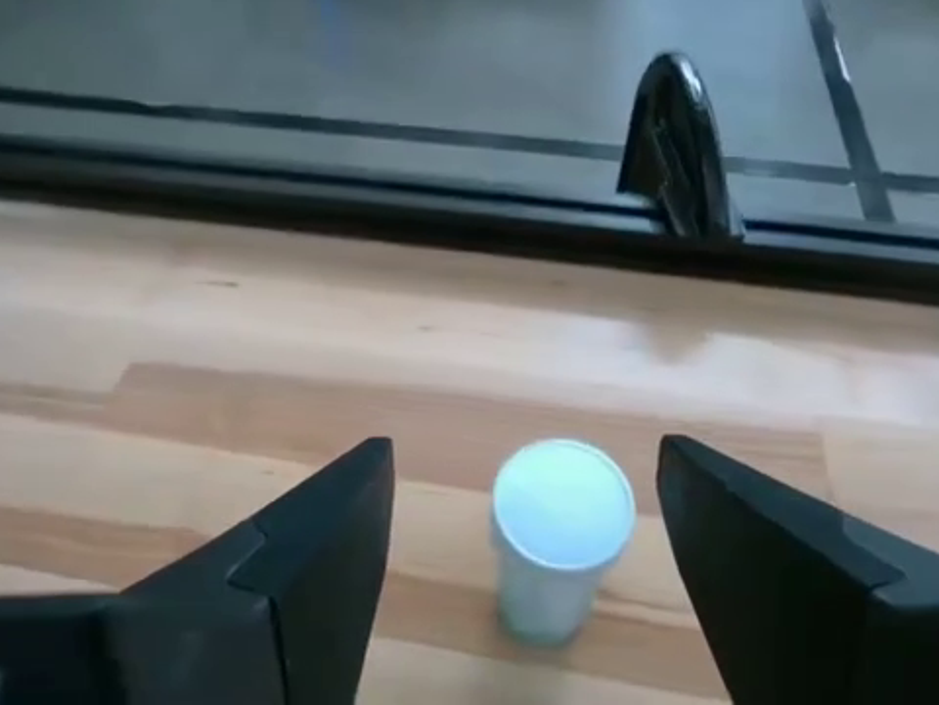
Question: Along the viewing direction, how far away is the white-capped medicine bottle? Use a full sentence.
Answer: The photo places the white-capped medicine bottle at a depth of 11 cm.

